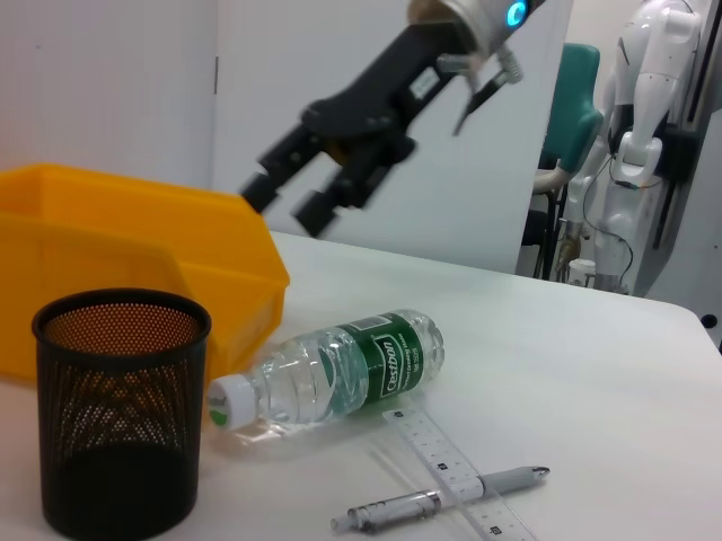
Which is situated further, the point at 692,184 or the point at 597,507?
the point at 692,184

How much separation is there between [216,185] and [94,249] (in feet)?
1.601

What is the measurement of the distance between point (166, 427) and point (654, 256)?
1.854 meters

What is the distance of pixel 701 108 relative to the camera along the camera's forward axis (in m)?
1.782

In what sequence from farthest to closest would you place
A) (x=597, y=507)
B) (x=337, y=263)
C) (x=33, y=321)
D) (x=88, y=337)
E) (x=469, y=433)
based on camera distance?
(x=337, y=263), (x=469, y=433), (x=597, y=507), (x=88, y=337), (x=33, y=321)

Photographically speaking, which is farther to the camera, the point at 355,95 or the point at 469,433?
the point at 469,433

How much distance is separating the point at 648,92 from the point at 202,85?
1.314 m

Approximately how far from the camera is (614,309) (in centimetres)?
74.8

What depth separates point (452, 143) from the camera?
809mm

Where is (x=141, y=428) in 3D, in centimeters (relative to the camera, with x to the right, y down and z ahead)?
(-10.0, 7.4, 32.7)

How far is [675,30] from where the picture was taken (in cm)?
168.9

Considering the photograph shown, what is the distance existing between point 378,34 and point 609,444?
0.517 metres

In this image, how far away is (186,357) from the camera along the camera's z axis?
0.325m

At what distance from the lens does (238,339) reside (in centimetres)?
45.1

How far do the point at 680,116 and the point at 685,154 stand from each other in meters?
0.103

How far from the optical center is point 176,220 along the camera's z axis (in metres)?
0.535

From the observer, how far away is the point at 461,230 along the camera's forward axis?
0.841 metres

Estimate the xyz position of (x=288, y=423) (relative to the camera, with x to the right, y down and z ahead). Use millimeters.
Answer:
(-41, 95, 435)

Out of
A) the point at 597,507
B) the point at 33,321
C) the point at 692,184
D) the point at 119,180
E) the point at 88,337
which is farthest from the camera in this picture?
the point at 692,184

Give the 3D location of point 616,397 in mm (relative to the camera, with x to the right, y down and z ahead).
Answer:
(209, 99, 551)

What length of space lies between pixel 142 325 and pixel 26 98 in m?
0.261

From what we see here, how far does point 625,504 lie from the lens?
421 millimetres

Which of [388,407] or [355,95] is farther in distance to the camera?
[388,407]
